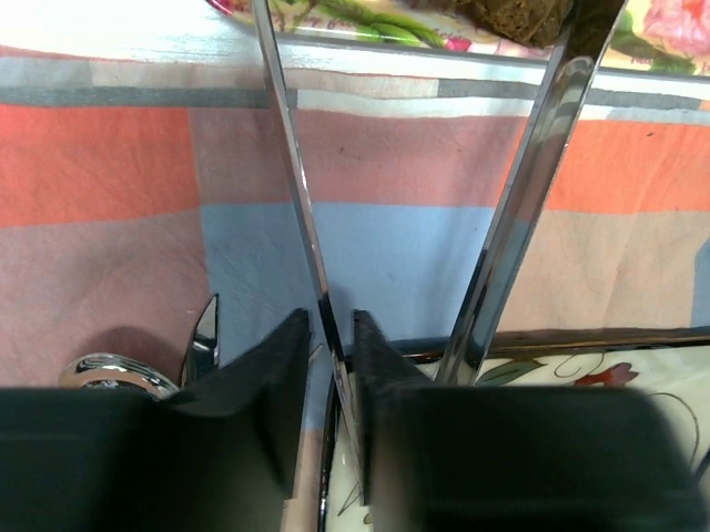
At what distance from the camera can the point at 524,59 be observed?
135mm

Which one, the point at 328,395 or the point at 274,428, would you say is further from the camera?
the point at 328,395

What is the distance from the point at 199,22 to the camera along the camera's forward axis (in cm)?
11.9

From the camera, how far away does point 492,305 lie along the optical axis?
0.444 ft

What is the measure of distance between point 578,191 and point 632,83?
3.9cm

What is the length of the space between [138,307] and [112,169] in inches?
1.97

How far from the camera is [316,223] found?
5.87 inches

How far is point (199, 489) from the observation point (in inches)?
2.24

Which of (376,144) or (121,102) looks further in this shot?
(376,144)

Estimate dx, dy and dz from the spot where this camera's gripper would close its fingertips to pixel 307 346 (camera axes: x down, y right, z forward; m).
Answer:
(0.010, -0.008, 0.006)

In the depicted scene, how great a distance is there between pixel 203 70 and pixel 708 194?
0.196m

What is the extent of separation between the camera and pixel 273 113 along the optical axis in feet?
0.419

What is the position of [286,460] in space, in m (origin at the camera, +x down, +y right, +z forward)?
(0.052, -0.016, 0.118)

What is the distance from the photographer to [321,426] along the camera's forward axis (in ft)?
0.600

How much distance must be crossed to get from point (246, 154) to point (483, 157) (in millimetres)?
79

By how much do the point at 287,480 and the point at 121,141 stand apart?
0.104 m

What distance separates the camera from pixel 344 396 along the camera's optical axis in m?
0.168

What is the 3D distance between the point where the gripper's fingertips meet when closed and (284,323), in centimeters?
2.5

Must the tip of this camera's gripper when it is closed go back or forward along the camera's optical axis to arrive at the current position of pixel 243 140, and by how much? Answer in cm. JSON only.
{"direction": "back", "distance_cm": 2.0}

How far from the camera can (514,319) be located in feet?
0.600

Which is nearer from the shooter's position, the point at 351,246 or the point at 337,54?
the point at 337,54

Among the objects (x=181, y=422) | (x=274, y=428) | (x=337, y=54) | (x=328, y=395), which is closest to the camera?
(x=181, y=422)

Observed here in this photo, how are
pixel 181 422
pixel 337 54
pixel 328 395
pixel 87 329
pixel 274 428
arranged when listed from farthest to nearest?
pixel 328 395
pixel 87 329
pixel 337 54
pixel 274 428
pixel 181 422

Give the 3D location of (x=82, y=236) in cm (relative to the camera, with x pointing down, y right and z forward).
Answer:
(-1.0, -8.0, 13.2)

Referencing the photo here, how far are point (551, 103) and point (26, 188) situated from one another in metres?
0.146

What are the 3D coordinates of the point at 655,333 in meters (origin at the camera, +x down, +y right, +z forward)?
(0.028, 0.136, 0.190)

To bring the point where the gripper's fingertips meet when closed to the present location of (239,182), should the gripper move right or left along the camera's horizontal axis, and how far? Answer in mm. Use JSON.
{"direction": "left", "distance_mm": 28}
